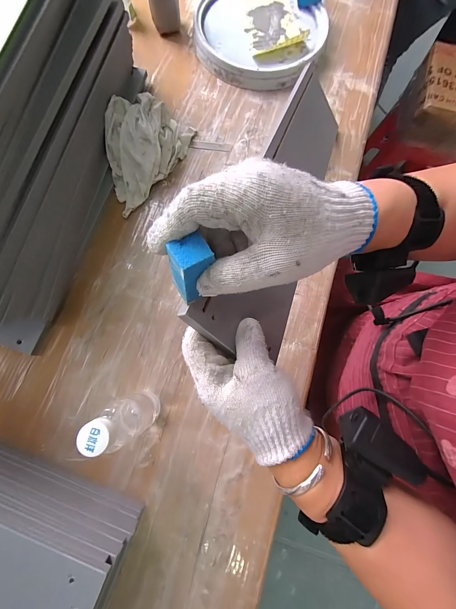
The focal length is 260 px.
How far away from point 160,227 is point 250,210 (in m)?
0.060

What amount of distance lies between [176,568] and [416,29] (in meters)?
1.742

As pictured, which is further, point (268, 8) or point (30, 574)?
point (268, 8)

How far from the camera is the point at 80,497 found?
0.359 meters

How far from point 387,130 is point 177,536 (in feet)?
5.180

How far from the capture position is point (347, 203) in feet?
0.570

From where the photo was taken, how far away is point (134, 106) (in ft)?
1.570

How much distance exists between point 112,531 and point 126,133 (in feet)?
1.956

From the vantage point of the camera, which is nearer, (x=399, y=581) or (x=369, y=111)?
(x=399, y=581)

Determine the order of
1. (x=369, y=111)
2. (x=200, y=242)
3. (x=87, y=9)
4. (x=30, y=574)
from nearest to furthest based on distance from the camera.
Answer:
(x=200, y=242) → (x=30, y=574) → (x=87, y=9) → (x=369, y=111)

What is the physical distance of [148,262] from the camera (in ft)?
1.562

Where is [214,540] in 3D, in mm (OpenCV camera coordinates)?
(-20, 344, 386)

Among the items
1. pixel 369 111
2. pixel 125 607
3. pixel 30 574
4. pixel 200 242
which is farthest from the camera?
pixel 369 111

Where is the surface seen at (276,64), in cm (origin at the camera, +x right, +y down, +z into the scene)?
(10.4, -51.2, 56.2)

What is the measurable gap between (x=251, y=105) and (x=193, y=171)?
0.197m

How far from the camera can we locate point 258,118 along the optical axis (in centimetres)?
56.1

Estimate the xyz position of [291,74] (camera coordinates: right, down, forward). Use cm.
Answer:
(13.7, -49.1, 56.4)

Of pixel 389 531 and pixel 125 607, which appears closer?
pixel 389 531

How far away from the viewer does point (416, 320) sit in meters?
0.338

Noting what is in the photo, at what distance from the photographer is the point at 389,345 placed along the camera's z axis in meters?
0.339

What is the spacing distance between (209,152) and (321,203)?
468 mm

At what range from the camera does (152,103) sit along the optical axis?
468 millimetres

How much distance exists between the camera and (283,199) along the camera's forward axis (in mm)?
153
